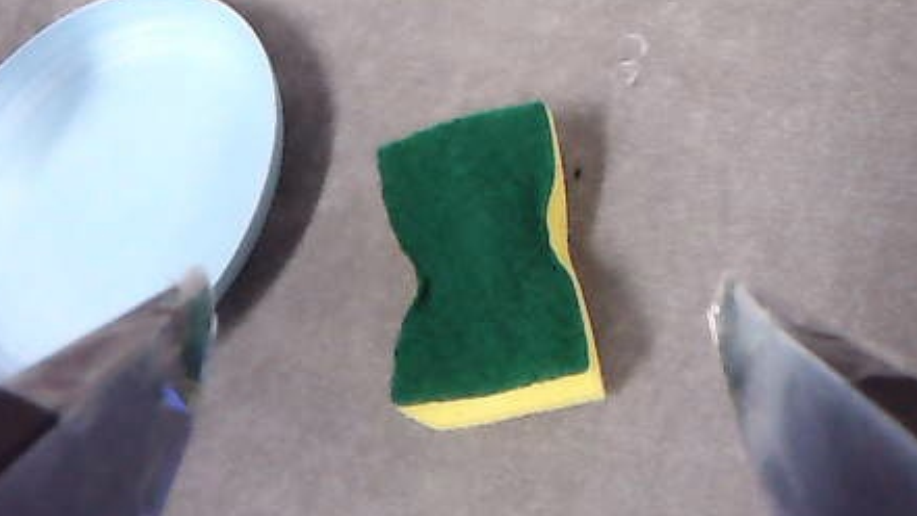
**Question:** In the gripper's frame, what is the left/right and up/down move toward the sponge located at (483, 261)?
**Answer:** 0.6 centimetres right, then 8.2 centimetres down

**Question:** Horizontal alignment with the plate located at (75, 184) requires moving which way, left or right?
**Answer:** left

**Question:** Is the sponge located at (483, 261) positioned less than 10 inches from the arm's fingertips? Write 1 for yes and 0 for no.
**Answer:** 1

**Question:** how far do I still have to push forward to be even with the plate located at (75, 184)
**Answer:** approx. 28.0 centimetres

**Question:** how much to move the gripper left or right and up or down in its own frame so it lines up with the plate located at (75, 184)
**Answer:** 18.1 centimetres left, then 11.3 centimetres down

